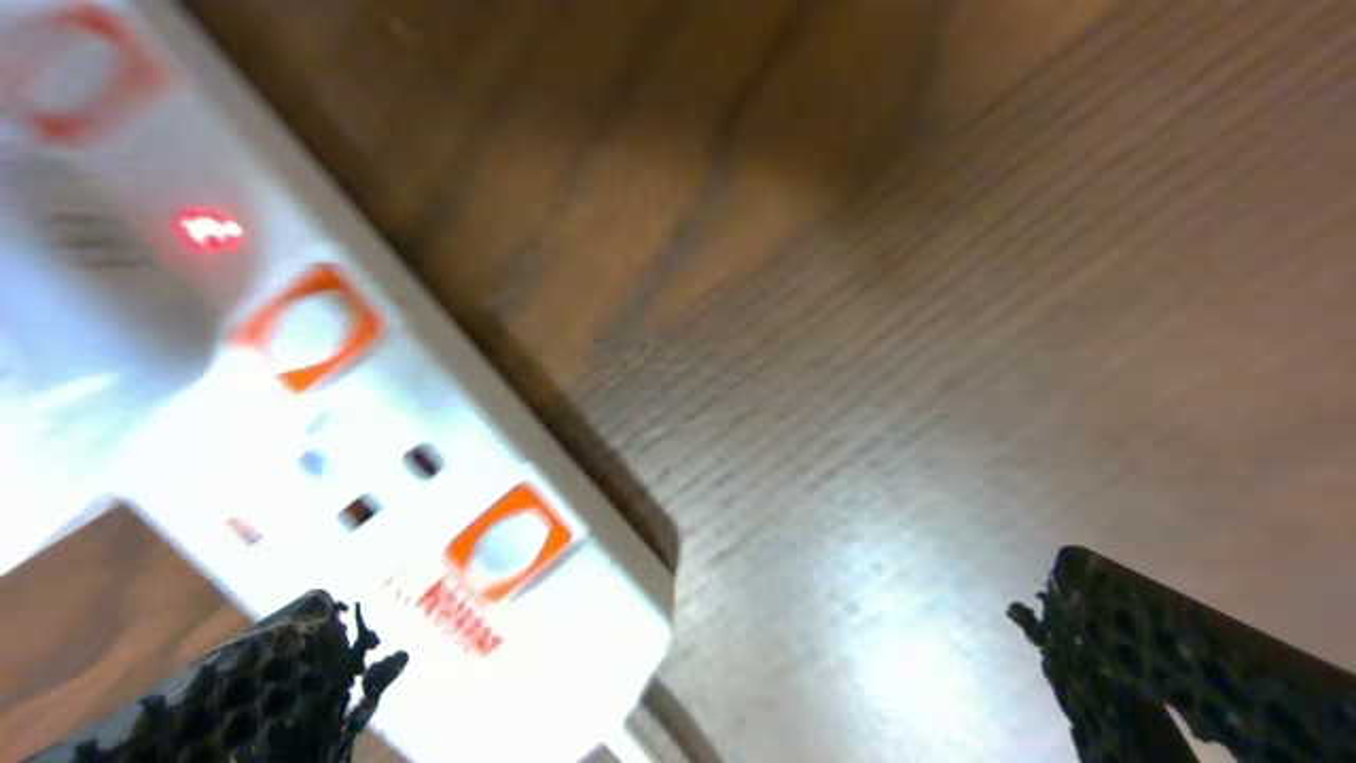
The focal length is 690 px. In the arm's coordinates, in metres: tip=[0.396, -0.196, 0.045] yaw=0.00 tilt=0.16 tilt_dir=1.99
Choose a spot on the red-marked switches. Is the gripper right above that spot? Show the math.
Red-marked switches: at (308, 333)
Spot straight below the gripper: (690, 461)
Gap right in the picture ~ -0.069 m
Gap up in the picture ~ 0.033 m
Picture right, in the arm's axes = (cos(yaw), sin(yaw)) = (cos(0.00), sin(0.00)) = (1.000, 0.000)
Picture up, in the arm's axes = (-sin(yaw), cos(yaw)) = (0.000, 1.000)
Move = gap right * picture right + gap up * picture up = -0.069 * (1.000, 0.000) + 0.033 * (0.000, 1.000) = (-0.069, 0.033) m
Target = tip + move = (0.396, -0.196) + (-0.069, 0.033) = (0.327, -0.163) m
Distance to move = sqrt((-0.069)**2 + 0.033**2) = 0.076 m
Lined up (within 0.02 m)? 0.076 >= 0.02, so no
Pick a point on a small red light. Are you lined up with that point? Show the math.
Small red light: at (204, 229)
Spot straight below the gripper: (690, 461)
Gap right in the picture ~ -0.084 m
Gap up in the picture ~ 0.052 m
Picture right, in the arm's axes = (cos(yaw), sin(yaw)) = (cos(0.00), sin(0.00)) = (1.000, 0.000)
Picture up, in the arm's axes = (-sin(yaw), cos(yaw)) = (0.000, 1.000)
Move = gap right * picture right + gap up * picture up = -0.084 * (1.000, 0.000) + 0.052 * (0.000, 1.000) = (-0.084, 0.052) m
Target = tip + move = (0.396, -0.196) + (-0.084, 0.052) = (0.312, -0.144) m
Distance to move = sqrt((-0.084)**2 + 0.052**2) = 0.099 m
Lined up (within 0.02 m)? 0.099 >= 0.02, so no
